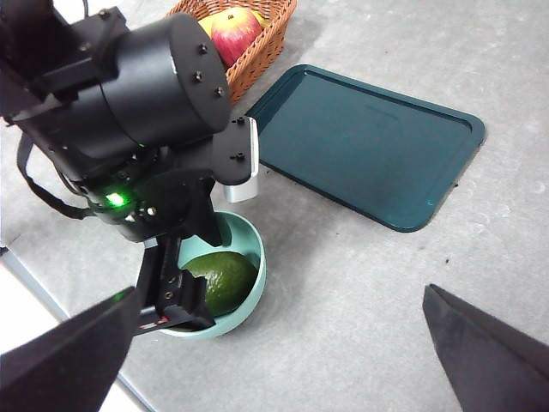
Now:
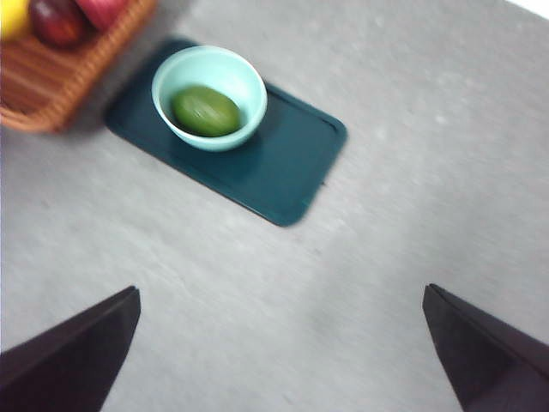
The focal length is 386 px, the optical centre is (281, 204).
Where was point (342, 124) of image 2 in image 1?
[479, 119]
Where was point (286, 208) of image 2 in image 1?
[407, 211]
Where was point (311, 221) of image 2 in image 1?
[439, 225]
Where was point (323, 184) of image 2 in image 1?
[456, 185]
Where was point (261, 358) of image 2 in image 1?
[371, 382]
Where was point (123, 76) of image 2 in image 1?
[251, 104]
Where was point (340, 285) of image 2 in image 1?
[482, 303]
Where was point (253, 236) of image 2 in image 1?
[366, 241]
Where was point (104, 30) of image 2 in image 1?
[235, 65]
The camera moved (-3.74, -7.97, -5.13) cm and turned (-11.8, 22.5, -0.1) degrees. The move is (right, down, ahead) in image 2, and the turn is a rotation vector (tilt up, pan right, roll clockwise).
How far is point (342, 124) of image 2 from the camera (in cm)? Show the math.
Match in image 1: (479, 119)
Lens distortion: small
With the camera's turn undone = (479, 119) rotated by (11.8, -22.5, 0.1) degrees = (319, 45)
Disparity in y = 45 - 124 = -79 px
Pixels from centre = 45 - 204 = -159 px
Depth = (focal length × move down - pixels from centre × move ahead) / disparity = (386 × (-7.97) - (-159) × (-5.13)) / (-79) = (-3076.42 - 815.67) / (-79) = -3892.09 / (-79) = 49.3 cm
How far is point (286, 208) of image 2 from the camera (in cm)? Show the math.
Match in image 1: (407, 211)
Lens distortion: small
With the camera's turn undone = (407, 211) rotated by (11.8, -22.5, 0.1) degrees = (251, 131)
Disparity in y = 131 - 208 = -77 px
Pixels from centre = 131 - 204 = -73 px
Depth = (focal length × move down - pixels from centre × move ahead) / disparity = (386 × (-7.97) - (-73) × (-5.13)) / (-77) = (-3076.42 - 374.49) / (-77) = -3450.91 / (-77) = 44.8 cm
